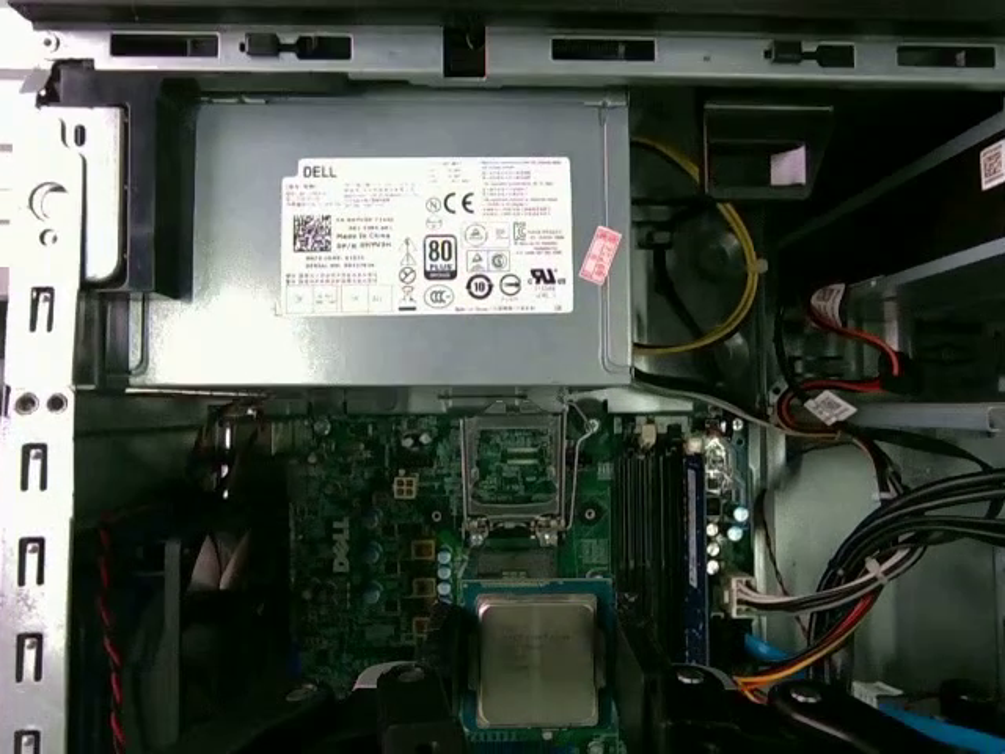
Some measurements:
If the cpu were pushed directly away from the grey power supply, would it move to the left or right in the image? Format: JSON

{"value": "right"}

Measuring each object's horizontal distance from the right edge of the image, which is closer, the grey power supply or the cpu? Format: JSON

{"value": "the cpu"}

